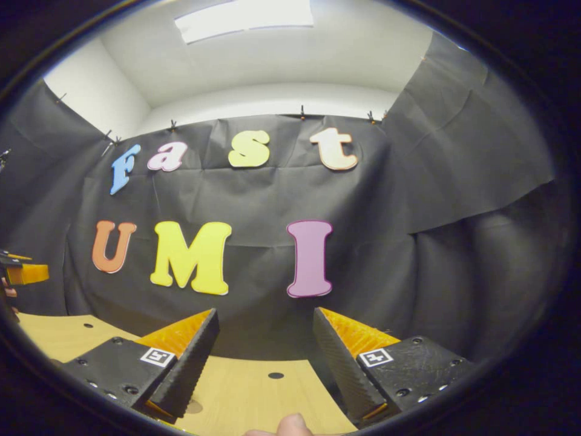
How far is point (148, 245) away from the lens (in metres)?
0.68

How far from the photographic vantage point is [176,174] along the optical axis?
82.8cm

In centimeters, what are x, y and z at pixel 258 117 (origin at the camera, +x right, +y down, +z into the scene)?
(-17.5, -69.7, 102.1)

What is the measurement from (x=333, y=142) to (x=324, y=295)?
0.79 meters

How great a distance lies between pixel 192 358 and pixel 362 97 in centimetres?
243.7

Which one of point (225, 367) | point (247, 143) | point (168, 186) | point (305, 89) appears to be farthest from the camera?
point (305, 89)

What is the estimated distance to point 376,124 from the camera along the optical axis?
0.96 m

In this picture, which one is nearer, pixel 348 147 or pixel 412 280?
pixel 412 280

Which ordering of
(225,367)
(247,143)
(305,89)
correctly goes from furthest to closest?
(305,89), (247,143), (225,367)

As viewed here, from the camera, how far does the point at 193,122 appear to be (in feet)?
3.39

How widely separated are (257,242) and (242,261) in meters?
0.10

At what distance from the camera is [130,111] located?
120.8 centimetres

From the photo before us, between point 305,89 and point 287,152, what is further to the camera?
point 305,89

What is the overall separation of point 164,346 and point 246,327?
0.65m

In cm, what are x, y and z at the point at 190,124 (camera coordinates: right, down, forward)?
(-62.4, -70.1, 100.1)

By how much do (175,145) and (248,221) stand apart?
0.75 m

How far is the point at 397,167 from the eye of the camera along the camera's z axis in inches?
30.92

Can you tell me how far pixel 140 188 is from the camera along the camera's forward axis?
2.632 ft

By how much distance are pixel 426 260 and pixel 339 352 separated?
2.261 feet

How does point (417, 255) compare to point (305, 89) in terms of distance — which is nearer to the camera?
point (417, 255)

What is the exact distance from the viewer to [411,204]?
0.69 meters

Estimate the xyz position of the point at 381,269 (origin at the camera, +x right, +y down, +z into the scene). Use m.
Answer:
(0.348, 0.213, 0.651)

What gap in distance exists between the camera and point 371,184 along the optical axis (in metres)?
0.77
